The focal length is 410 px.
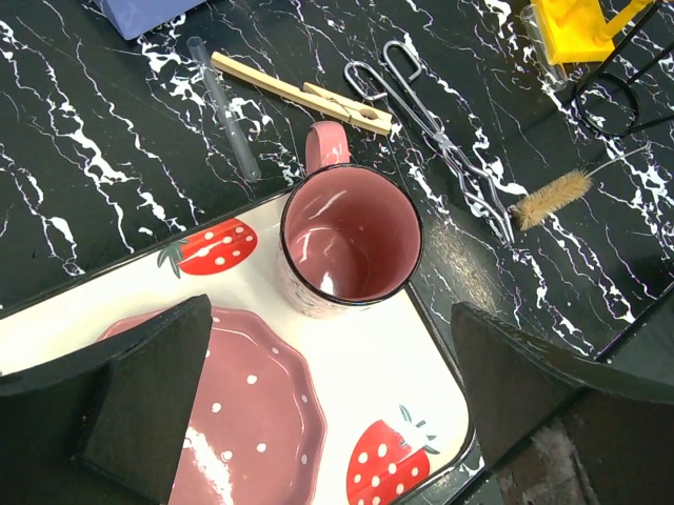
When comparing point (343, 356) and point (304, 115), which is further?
point (304, 115)

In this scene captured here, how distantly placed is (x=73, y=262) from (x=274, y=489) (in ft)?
0.777

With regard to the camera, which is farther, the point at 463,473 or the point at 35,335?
the point at 463,473

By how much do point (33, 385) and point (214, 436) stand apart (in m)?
0.265

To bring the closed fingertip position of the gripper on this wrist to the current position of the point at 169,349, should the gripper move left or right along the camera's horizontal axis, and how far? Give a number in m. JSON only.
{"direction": "left", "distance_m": 0.043}

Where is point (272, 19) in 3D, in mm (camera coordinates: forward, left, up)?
(406, 66, 237)

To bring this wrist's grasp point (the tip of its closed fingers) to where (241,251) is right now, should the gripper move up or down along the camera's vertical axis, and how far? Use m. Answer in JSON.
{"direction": "up", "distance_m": 0.023}

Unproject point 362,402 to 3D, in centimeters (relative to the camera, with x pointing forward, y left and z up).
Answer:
(33.4, -2.0, -11.9)

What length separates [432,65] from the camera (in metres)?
0.425

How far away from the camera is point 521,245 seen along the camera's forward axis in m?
0.395

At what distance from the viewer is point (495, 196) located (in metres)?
0.400

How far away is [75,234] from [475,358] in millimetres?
332

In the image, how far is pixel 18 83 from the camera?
1.150 ft

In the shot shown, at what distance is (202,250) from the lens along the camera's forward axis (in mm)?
339

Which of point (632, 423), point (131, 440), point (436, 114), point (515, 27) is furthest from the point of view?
point (515, 27)

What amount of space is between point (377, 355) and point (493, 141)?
247 millimetres

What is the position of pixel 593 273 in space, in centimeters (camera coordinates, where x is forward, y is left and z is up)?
(40.2, -25.2, -1.6)

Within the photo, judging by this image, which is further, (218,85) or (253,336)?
(218,85)

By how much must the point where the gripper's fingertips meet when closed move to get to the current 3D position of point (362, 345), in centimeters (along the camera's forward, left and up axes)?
(19.4, -2.2, -5.5)

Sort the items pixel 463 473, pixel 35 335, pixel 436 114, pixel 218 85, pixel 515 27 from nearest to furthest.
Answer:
pixel 35 335 < pixel 463 473 < pixel 218 85 < pixel 436 114 < pixel 515 27

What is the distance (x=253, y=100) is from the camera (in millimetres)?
383

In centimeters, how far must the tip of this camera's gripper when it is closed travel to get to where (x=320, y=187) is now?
12.8

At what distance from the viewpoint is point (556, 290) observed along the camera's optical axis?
1.283ft

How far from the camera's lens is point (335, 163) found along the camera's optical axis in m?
0.248

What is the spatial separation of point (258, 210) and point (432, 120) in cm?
19.2

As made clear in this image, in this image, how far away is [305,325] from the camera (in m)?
0.340
